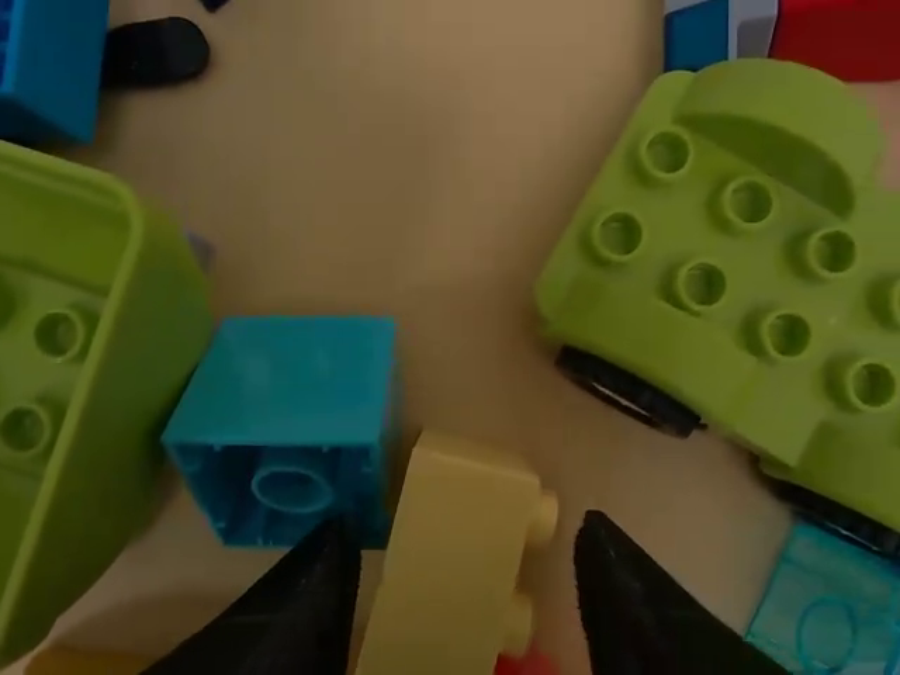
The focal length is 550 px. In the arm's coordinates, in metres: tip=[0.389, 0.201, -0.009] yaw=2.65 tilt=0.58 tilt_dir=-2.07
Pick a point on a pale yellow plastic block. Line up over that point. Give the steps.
Pale yellow plastic block: pixel (452, 557)
Going straight down, the gripper lands at: (464, 542)
Error right in the picture ≈ -0.001 m
Error up in the picture ≈ 0.000 m
Picture right, in the arm's axes = (cos(yaw), sin(yaw)) = (cos(2.65), sin(2.65)) = (-0.882, 0.472)
Picture up, in the arm's axes = (-sin(yaw), cos(yaw)) = (-0.472, -0.882)
Move = error right × picture right + error up × picture up = -0.001 × (-0.882, 0.472) + 0.000 × (-0.472, -0.882) = (0.001, 0.000) m
New position = tip + move = (0.389, 0.201) + (0.001, 0.000) = (0.390, 0.201) m
Length of the move = √(0.001² + 0.000²) = 0.001 m
Already lined up (within 0.02 m)? 0.001 < 0.02, so yes
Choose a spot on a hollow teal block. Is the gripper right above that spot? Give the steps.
Hollow teal block: pixel (293, 373)
Going straight down, the gripper lands at: (464, 542)
Error right in the picture ≈ -0.028 m
Error up in the picture ≈ 0.028 m
Picture right, in the arm's axes = (cos(yaw), sin(yaw)) = (cos(2.65), sin(2.65)) = (-0.882, 0.472)
Picture up, in the arm's axes = (-sin(yaw), cos(yaw)) = (-0.472, -0.882)
Move = error right × picture right + error up × picture up = -0.028 × (-0.882, 0.472) + 0.028 × (-0.472, -0.882) = (0.011, -0.038) m
New position = tip + move = (0.389, 0.201) + (0.011, -0.038) = (0.400, 0.163) m
Length of the move = √(0.011² + (-0.038)²) = 0.040 m
Lined up (within 0.02 m)? 0.040 ≥ 0.02, so no
